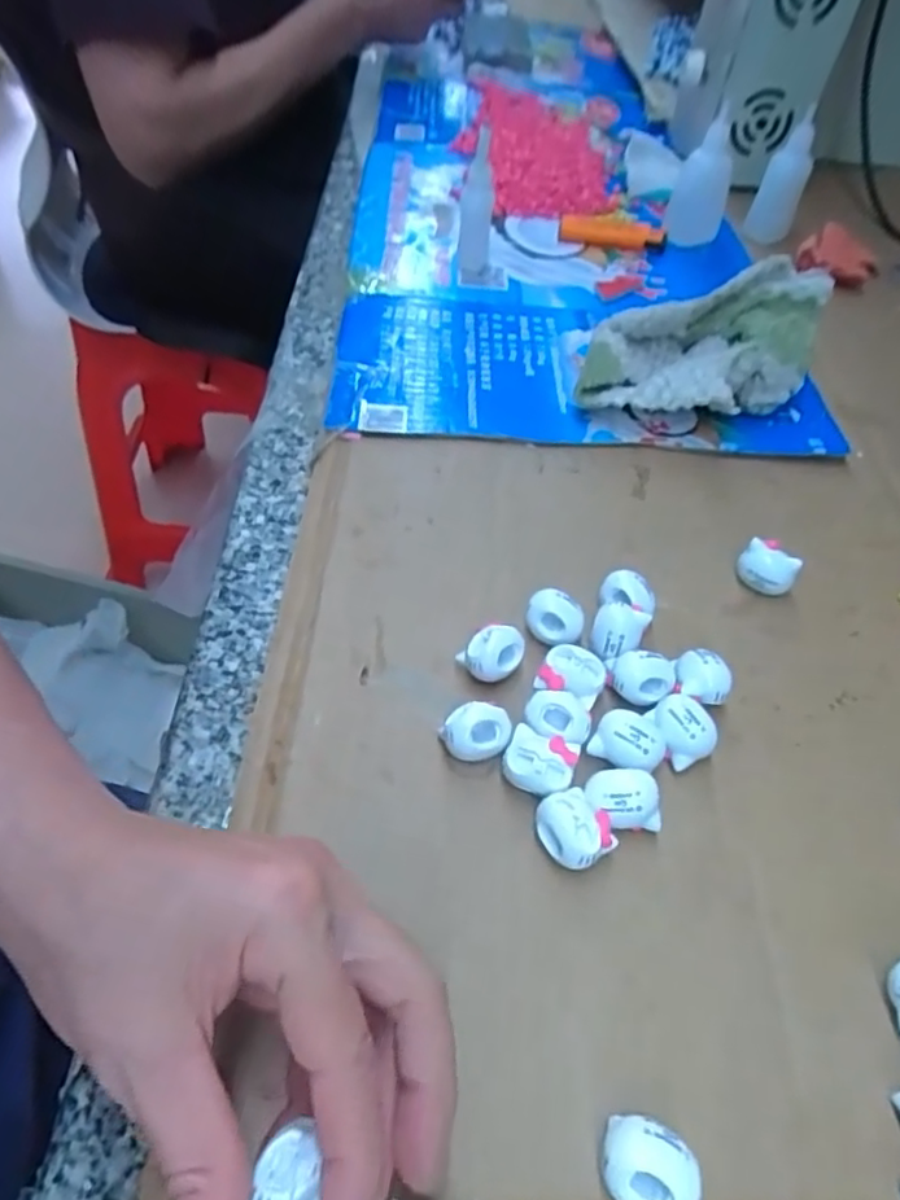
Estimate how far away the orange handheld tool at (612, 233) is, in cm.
57.1
